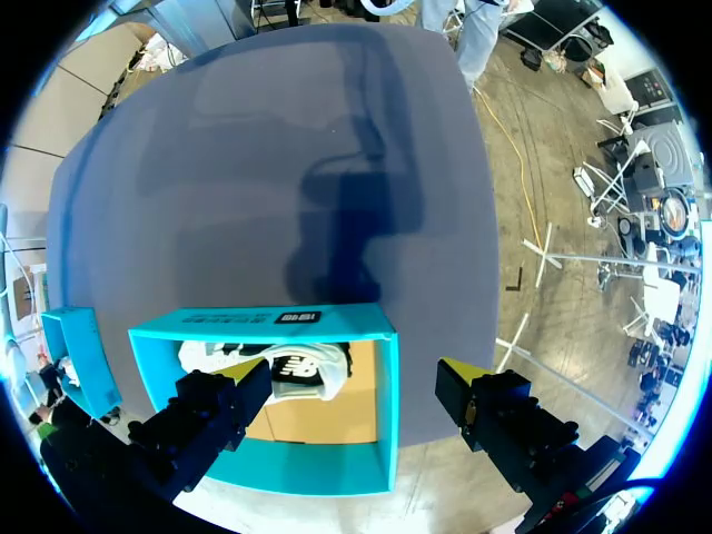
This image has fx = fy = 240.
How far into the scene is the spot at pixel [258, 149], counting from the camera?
0.337 m
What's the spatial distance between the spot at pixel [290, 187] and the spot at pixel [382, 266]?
0.191 m
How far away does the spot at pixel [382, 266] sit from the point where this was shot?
0.362 m
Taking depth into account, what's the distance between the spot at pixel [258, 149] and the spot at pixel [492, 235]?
0.435 m
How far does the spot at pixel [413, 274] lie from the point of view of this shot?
0.365 m
